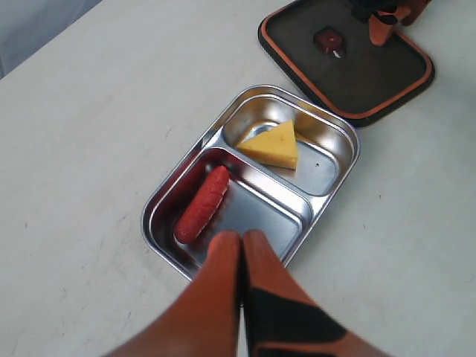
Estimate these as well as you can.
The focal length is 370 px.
1. 2.6 inches of clearance, enough for the sausage? Yes or no?
yes
2. The sausage length? [inches] Number only.
3.8
3. From the camera, how far is the sausage? [inches] Number only.
15.7
